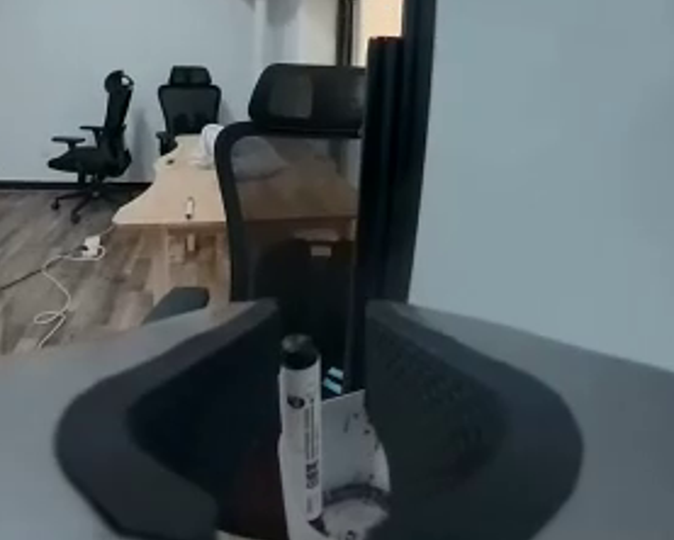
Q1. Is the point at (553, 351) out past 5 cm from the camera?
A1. Yes.

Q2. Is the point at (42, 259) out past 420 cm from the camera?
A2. No.

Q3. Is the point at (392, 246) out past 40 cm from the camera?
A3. No.

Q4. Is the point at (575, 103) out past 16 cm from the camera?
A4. No.

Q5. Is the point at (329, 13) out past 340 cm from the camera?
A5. No.

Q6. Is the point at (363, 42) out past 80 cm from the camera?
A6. Yes.

